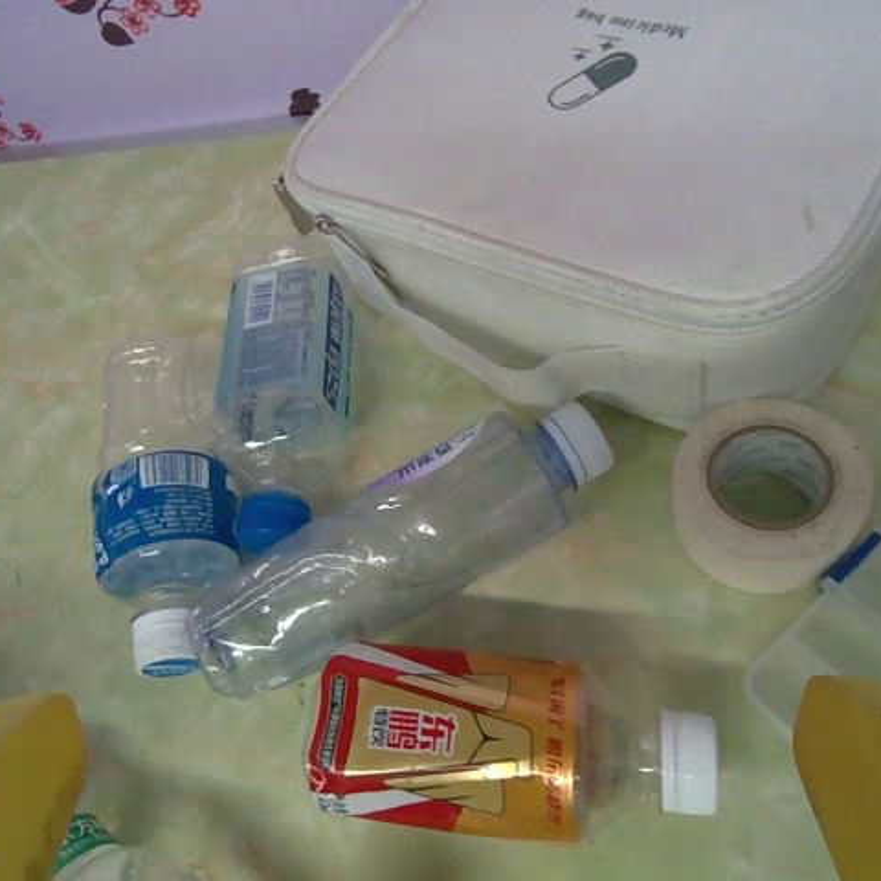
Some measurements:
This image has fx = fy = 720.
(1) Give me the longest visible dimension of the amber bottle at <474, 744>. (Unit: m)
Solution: It comes to about 0.129 metres.
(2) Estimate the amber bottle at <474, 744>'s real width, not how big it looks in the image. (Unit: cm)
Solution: Maybe 5.5 centimetres.
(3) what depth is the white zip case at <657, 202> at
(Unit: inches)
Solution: About 10.2 inches.
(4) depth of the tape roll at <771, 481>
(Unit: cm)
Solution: Around 28.7 centimetres.
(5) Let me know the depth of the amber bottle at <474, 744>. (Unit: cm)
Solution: 22.4 centimetres from the camera.
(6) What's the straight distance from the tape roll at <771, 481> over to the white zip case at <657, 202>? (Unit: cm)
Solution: Straight line: 12.0 centimetres.
